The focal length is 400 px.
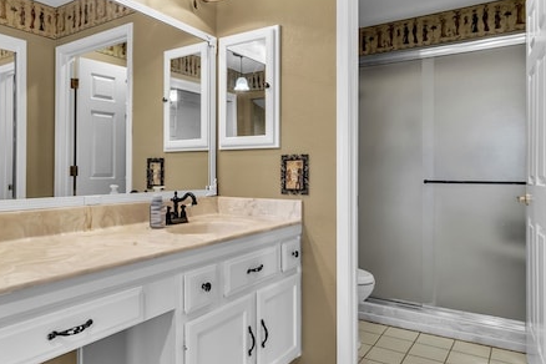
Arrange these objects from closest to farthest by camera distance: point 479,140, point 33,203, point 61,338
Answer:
1. point 61,338
2. point 33,203
3. point 479,140

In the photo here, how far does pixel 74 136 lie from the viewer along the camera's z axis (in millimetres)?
1649

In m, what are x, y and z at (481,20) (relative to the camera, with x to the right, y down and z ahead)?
(1.54, -1.21, 3.11)

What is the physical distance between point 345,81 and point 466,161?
1.64 m

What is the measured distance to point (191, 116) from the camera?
2280 millimetres

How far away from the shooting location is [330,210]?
6.87 ft

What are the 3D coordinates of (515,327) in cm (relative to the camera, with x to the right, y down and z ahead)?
(161, 97, 287)

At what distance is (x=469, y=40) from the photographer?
3135 mm

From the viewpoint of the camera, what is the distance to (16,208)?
4.62ft

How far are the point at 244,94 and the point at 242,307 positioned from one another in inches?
47.6

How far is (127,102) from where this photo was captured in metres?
1.91

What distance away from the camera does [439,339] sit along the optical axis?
2926 mm

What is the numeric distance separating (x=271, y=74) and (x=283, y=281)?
43.7 inches

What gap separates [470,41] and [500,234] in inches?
56.9

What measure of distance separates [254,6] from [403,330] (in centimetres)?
248

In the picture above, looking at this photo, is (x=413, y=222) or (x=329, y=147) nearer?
(x=329, y=147)

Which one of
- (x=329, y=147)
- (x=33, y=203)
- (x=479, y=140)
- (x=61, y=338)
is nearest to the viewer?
(x=61, y=338)

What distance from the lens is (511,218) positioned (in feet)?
10.0

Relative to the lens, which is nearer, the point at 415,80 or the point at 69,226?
the point at 69,226

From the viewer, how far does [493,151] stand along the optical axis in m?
3.09

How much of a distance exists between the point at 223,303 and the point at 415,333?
197cm

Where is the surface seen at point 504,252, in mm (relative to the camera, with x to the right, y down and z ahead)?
(1660, 507, 3084)
